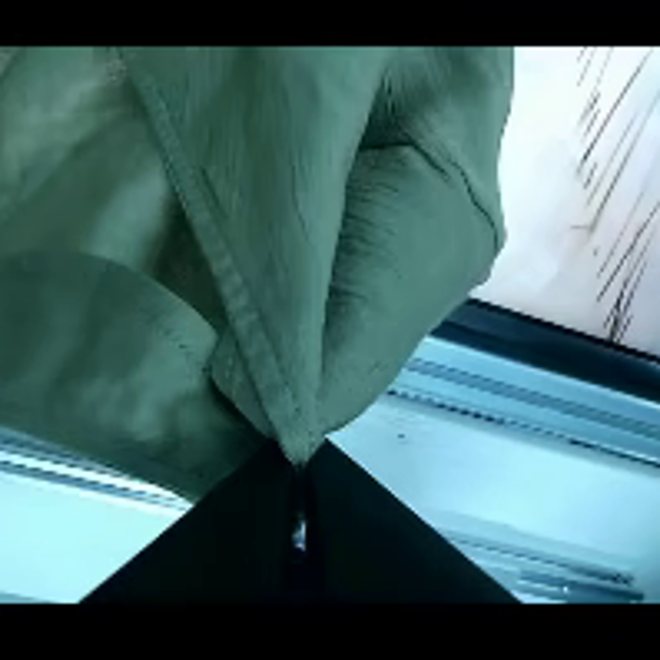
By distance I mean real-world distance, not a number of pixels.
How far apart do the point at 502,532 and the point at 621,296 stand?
0.161 meters

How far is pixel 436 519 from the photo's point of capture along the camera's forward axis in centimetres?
46.0

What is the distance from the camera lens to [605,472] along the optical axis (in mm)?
455

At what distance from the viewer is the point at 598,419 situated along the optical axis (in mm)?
439

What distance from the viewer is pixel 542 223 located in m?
0.388

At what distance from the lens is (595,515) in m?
0.469

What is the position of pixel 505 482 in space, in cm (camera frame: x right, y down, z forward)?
(10.4, 9.1, 45.3)

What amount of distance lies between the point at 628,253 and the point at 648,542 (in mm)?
197

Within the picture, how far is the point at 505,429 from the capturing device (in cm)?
43.6

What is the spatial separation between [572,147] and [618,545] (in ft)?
0.840

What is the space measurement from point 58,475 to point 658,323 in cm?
34.2

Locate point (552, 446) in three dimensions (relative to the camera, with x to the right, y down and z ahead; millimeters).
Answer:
(128, 67, 444)

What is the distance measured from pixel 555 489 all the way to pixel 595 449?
0.111 ft

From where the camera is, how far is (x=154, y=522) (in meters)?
0.442

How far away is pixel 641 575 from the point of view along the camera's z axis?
493mm

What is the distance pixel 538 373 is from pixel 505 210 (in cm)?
9.6

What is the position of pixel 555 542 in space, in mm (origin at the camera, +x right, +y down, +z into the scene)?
(140, 133, 476)

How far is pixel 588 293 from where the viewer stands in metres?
0.407
